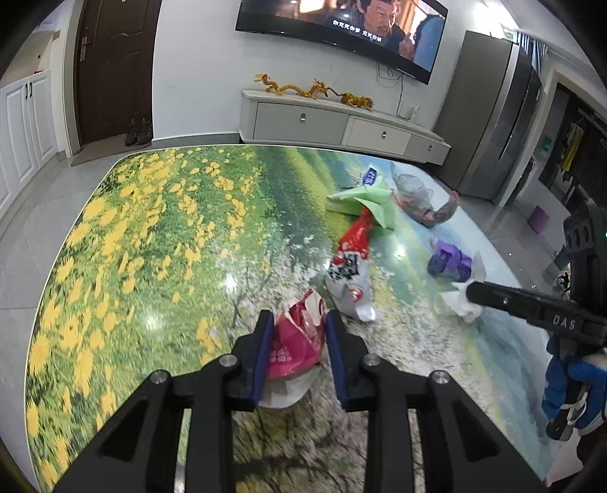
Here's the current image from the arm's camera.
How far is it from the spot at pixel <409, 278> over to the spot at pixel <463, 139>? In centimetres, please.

approx. 220.1 centimetres

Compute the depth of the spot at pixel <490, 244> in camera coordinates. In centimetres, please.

approx. 29.3 centimetres

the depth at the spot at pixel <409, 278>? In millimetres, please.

approx. 200 millimetres

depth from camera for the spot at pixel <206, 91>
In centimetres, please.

approx. 110.3 centimetres

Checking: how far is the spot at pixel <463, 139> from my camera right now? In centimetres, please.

approx. 153.5 centimetres

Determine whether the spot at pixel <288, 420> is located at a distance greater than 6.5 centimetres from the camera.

yes

